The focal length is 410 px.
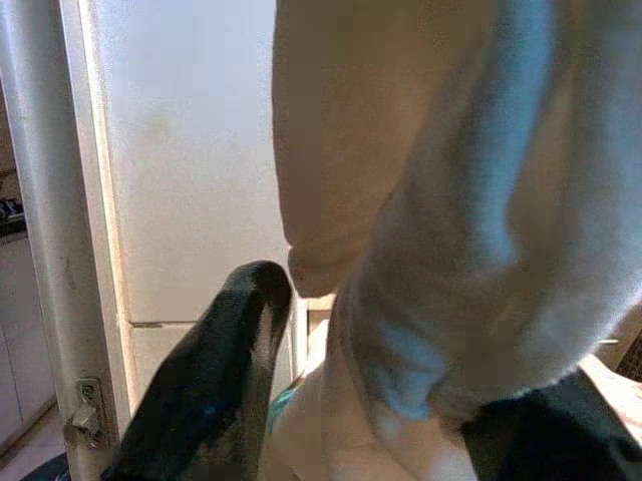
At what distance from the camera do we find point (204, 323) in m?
0.070

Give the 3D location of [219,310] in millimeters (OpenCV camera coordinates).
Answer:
(-19, 13, 73)

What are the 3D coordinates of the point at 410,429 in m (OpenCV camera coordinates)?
(0.015, 0.034, 0.072)

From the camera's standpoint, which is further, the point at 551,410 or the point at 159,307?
the point at 159,307

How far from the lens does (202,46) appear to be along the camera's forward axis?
0.909 ft

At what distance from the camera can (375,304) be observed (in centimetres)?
6.3

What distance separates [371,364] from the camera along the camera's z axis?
68 mm

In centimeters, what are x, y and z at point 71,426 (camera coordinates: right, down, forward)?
(-20.6, 15.2, 33.0)

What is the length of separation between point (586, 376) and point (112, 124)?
311mm

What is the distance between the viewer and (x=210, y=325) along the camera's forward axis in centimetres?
6.9

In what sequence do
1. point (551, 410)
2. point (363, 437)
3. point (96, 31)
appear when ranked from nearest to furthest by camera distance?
1. point (551, 410)
2. point (363, 437)
3. point (96, 31)

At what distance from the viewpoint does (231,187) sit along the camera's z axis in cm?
30.5

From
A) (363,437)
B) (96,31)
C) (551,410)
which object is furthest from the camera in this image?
(96,31)

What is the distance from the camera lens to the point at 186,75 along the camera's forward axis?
0.281 metres

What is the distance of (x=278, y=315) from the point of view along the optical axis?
8.6 cm

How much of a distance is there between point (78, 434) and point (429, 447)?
36.0 cm

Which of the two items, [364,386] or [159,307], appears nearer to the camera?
[364,386]

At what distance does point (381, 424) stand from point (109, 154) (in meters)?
0.288

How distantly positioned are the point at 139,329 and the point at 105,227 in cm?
8.7

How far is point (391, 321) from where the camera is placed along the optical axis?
62mm

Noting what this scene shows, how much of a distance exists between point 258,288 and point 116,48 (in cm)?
26.8

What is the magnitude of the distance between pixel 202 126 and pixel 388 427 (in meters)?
0.266

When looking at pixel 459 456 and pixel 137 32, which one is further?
pixel 137 32
